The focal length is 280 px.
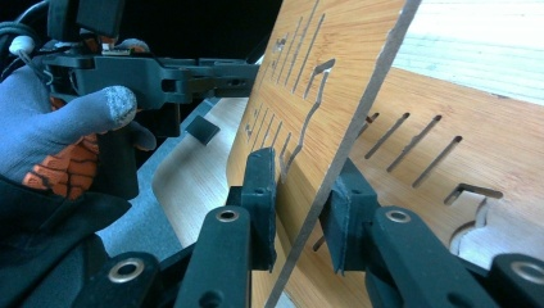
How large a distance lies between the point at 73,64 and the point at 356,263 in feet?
0.56

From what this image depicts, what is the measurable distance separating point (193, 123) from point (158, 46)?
1020mm

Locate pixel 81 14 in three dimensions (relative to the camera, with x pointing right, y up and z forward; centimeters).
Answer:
(-10.9, 8.0, 15.8)

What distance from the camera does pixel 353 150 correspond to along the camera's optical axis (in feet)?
0.52

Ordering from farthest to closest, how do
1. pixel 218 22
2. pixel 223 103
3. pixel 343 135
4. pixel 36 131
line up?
pixel 218 22, pixel 223 103, pixel 36 131, pixel 343 135

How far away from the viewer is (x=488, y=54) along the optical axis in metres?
0.16

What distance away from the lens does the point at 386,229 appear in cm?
6.4

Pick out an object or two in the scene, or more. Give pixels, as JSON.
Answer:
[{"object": "held board", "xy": [321, 39]}]

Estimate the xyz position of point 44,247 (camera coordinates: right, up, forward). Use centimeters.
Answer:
(-13.2, -5.4, 16.0)

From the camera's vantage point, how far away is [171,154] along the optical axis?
281 millimetres

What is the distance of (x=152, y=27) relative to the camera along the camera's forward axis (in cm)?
110.5

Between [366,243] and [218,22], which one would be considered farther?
[218,22]

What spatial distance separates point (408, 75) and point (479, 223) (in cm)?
9.6

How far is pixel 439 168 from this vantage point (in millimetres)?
130

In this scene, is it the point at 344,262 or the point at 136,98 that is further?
the point at 136,98

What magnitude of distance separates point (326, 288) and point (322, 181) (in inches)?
3.26

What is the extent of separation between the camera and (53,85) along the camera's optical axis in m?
0.16

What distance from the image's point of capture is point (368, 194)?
0.07 m
